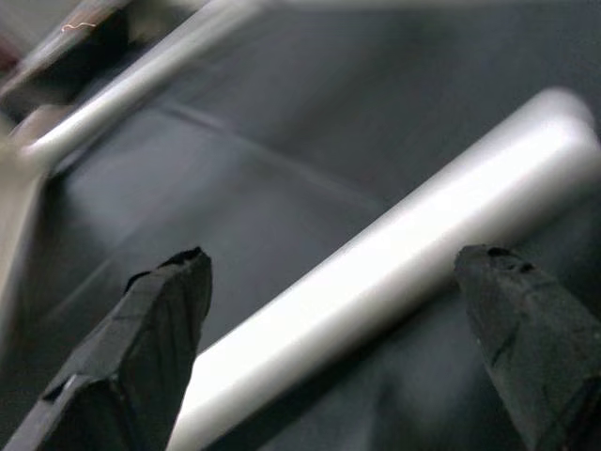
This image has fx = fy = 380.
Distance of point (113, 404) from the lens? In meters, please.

Point (113, 404) has a depth from the camera of 0.060m.

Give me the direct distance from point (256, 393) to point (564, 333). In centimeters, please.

The real-world distance between point (256, 393) and point (564, 333) is approximately 12.3cm.

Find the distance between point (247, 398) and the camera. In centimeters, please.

Point (247, 398) appears at a camera distance of 15.7cm.

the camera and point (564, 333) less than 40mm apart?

no

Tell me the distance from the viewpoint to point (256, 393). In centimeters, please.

Measured from the camera, point (256, 393) is 15.6cm away.

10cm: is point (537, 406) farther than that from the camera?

no

